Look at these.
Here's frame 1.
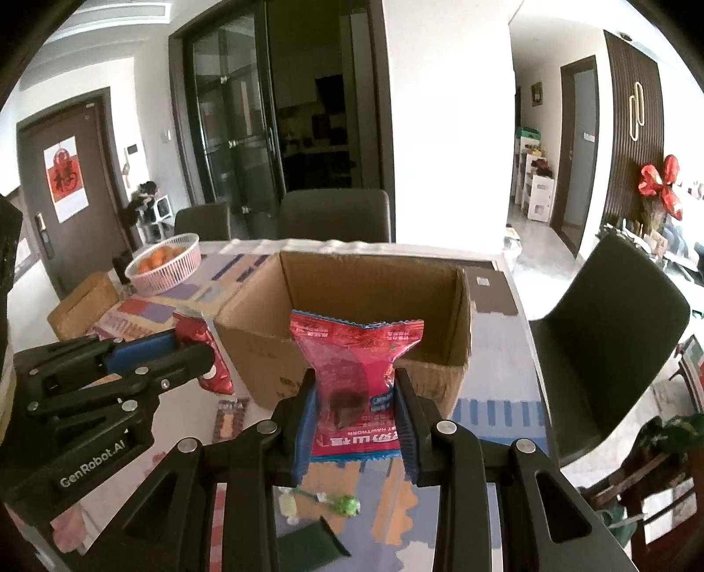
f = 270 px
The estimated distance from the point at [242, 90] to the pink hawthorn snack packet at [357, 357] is 194.1 cm.
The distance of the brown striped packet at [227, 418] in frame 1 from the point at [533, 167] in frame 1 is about 389.1 cm.
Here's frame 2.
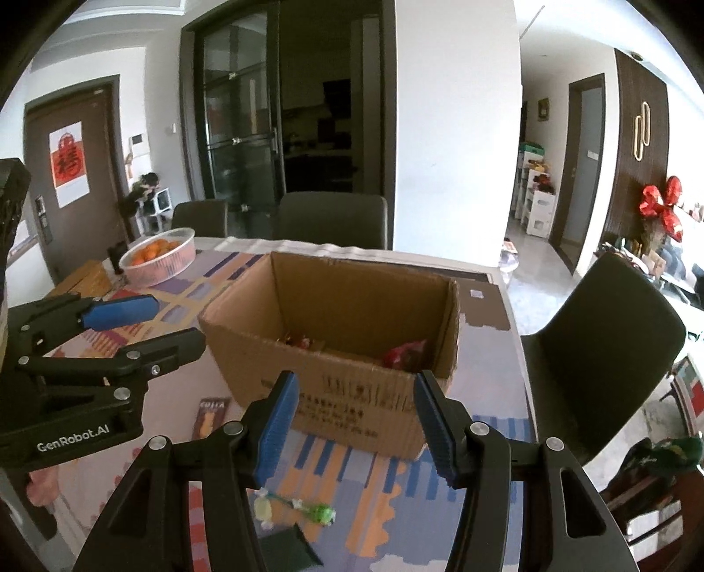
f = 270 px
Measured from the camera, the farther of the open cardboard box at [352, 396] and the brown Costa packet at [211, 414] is the brown Costa packet.
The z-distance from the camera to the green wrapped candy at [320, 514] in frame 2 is 19.4 cm.
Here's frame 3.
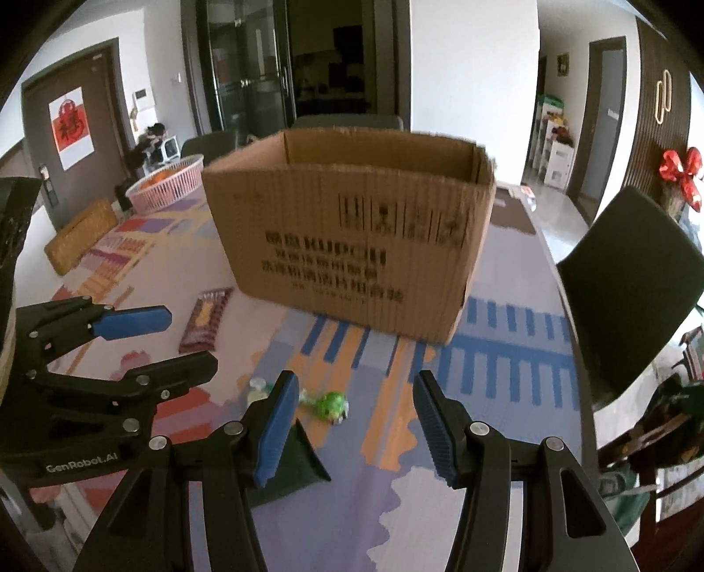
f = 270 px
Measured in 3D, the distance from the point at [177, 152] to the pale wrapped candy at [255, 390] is 238.7 cm.
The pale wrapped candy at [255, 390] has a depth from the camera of 21.1 cm.
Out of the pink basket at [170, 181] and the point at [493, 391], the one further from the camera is the pink basket at [170, 181].
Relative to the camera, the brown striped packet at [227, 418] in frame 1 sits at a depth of 30.5 cm.
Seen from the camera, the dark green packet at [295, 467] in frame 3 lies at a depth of 16.3 cm.
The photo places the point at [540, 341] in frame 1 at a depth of 65.2 cm.
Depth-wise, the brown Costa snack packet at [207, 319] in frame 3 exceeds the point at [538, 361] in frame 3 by 4.6 cm.
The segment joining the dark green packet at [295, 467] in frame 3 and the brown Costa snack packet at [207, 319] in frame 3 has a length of 18.4 cm.
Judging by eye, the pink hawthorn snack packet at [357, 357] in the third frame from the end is 10.4 cm from the camera.
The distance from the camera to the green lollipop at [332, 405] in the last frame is 18.4 cm.
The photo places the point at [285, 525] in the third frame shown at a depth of 13.9 cm.
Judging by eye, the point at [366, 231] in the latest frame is 17.6 cm from the camera.
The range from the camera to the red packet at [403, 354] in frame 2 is 31.4 cm.
